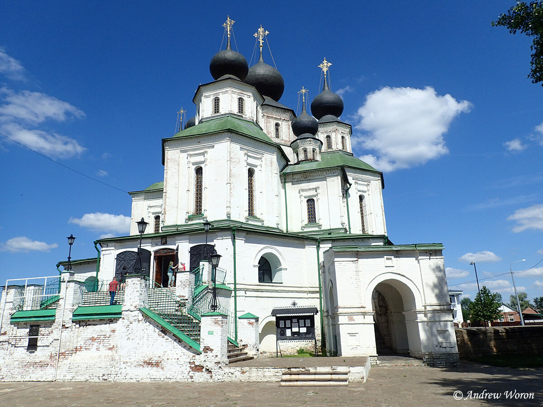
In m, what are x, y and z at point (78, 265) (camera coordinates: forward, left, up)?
(26.06, 12.63, -4.06)

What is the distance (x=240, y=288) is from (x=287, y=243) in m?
4.21

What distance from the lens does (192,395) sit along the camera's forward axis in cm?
1038

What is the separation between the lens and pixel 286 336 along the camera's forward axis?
1817 cm

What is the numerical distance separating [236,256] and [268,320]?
375cm

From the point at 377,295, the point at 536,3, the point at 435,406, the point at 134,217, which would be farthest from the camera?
the point at 134,217

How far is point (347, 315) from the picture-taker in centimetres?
1705

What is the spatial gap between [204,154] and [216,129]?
5.53 ft

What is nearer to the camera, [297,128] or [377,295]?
[377,295]

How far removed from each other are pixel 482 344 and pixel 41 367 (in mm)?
20217

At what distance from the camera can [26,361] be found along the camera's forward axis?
14.5m

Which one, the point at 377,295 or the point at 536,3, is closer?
the point at 536,3

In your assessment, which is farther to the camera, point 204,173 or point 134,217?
point 134,217

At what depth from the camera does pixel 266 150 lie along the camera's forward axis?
83.4 ft

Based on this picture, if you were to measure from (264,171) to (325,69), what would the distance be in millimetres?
18671

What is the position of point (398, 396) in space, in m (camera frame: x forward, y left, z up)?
(9.97, -3.18, -4.82)

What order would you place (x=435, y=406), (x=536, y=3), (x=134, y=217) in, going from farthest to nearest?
(x=134, y=217)
(x=536, y=3)
(x=435, y=406)

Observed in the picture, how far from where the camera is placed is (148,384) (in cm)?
1252

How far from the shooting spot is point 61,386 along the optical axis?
1275 cm

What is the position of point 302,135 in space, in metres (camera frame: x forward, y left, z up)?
(31.72, -2.46, 5.41)

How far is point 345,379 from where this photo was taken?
38.2ft

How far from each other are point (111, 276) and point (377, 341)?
600 inches

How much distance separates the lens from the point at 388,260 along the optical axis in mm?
17812
